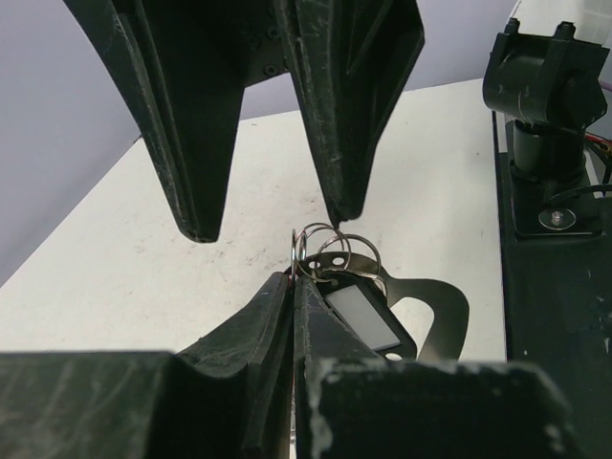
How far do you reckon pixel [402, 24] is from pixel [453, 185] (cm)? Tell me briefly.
The distance separating pixel [402, 24] and pixel [453, 185] is roughly 35.6 centimetres.

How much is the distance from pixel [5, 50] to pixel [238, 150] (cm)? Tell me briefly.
Taking depth into account, pixel [5, 50] and pixel [238, 150] are 41.6 centimetres apart.

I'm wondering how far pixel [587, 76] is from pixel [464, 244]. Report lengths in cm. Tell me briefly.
In the real scene, pixel [464, 244] and pixel [587, 76] are separated by 17.3 centimetres, point to point.

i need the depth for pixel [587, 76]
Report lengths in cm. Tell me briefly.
Along the camera's viewing axis, pixel [587, 76] is 33.4 centimetres out.

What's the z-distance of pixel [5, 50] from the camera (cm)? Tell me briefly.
The depth of pixel [5, 50] is 68.2 centimetres.

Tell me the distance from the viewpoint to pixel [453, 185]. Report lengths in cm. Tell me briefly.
Pixel [453, 185] has a depth from the camera of 47.2 centimetres.

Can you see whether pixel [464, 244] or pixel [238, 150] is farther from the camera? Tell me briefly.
From the camera's viewpoint, the farther of pixel [464, 244] and pixel [238, 150] is pixel [238, 150].

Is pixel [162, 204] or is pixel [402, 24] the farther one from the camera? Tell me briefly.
Given pixel [162, 204] and pixel [402, 24], the farther one from the lens is pixel [162, 204].

